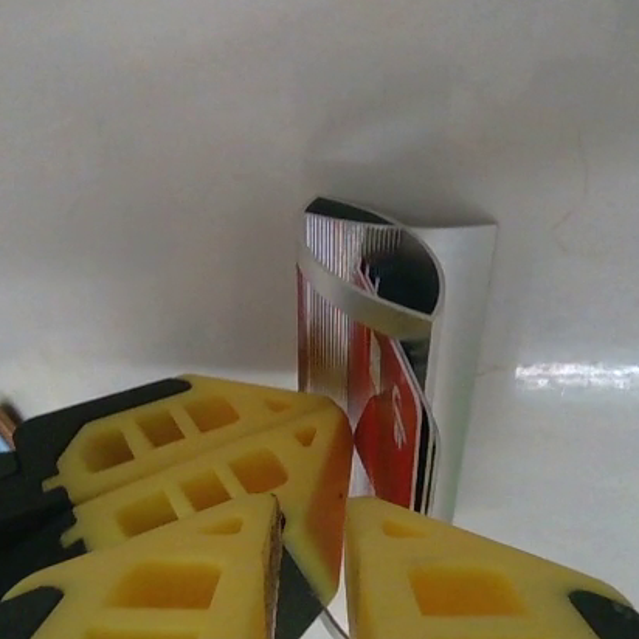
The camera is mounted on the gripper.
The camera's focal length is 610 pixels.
my fingertips and the silvery metal case at (402,386), less than 6 cm apart?
Answer: yes
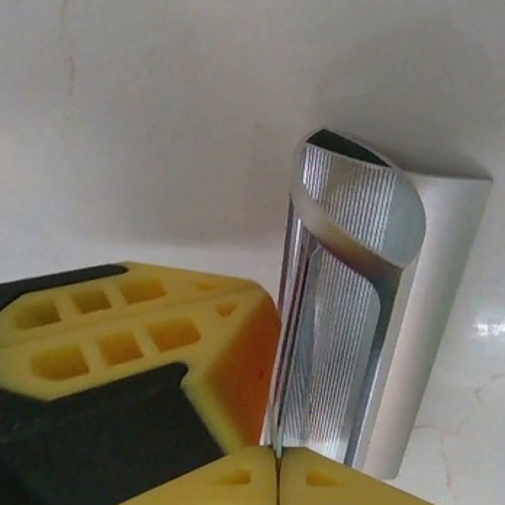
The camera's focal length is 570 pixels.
my fingertips and the silvery metal case at (360,328), less than 6 cm apart?
Answer: yes
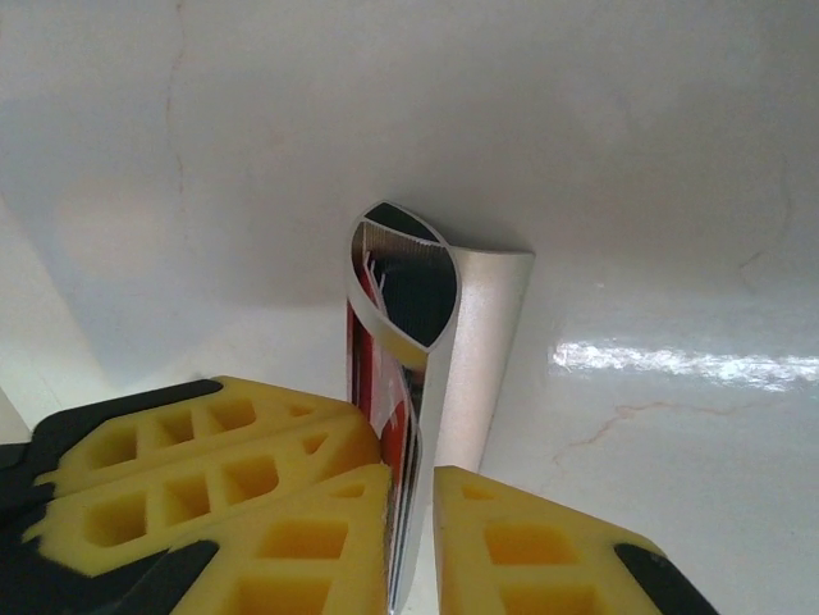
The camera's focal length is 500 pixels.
my fingertips and the silvery metal case at (430,332), less than 5 cm apart?
Answer: yes
